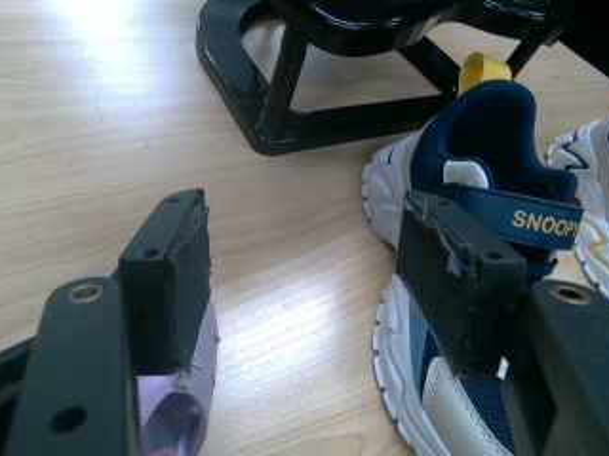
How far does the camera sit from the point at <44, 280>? From the lens, the point at <44, 280> is about 19.4 centimeters away.
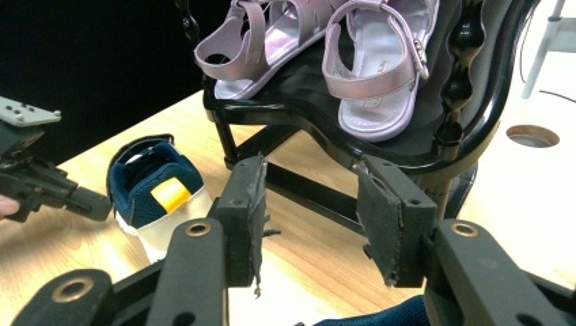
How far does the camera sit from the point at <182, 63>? From the lens, the point at <182, 63> is about 112.9 centimeters away.
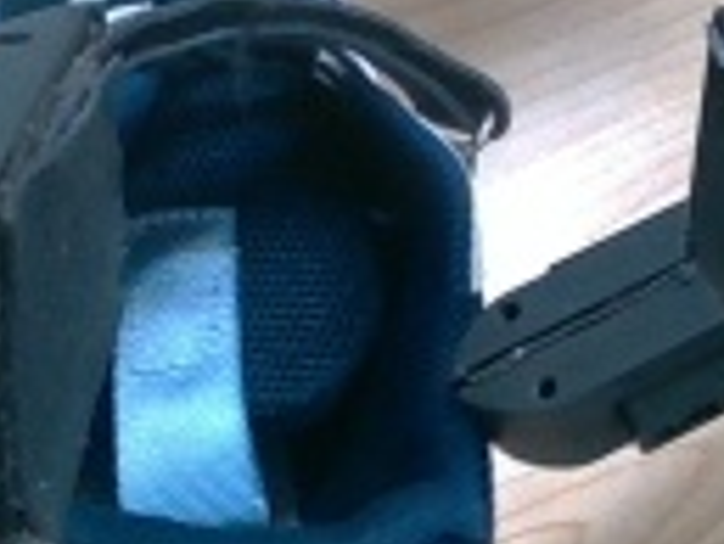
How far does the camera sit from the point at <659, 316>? From the lens, the point at <659, 316> is about 15.9 centimeters away.
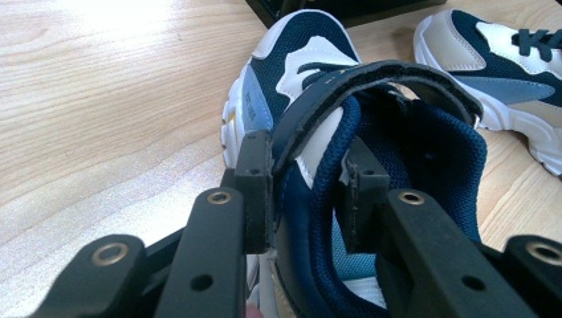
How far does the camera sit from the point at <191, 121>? From the lens, the point at <191, 121> is about 17.4 centimeters away.
